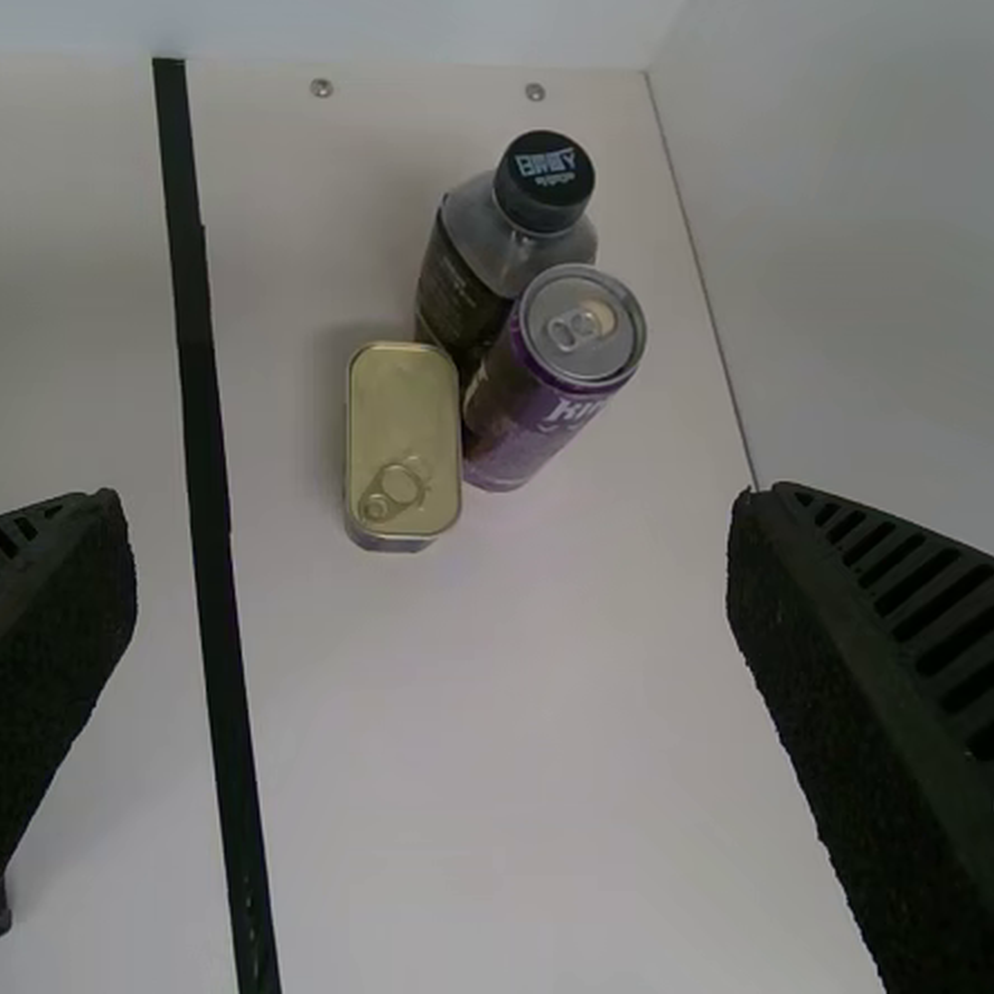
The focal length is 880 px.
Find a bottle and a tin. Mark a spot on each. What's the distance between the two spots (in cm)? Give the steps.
Bottle: at (507, 247), depth ≈ 38.0 cm
Tin: at (401, 426), depth ≈ 43.4 cm
Offset across the image ≈ 9.1 cm
Depth offset = 43.4 − 38.0 = 5.4 cm
Straight-line distance = √(offset across the image² + depth offset²) = √(9.1² + 5.4²) = 10.6 cm
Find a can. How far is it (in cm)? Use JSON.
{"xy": [551, 381], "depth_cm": 35.0}
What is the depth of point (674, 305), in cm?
55.4
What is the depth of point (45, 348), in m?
0.452
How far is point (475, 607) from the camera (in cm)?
46.3
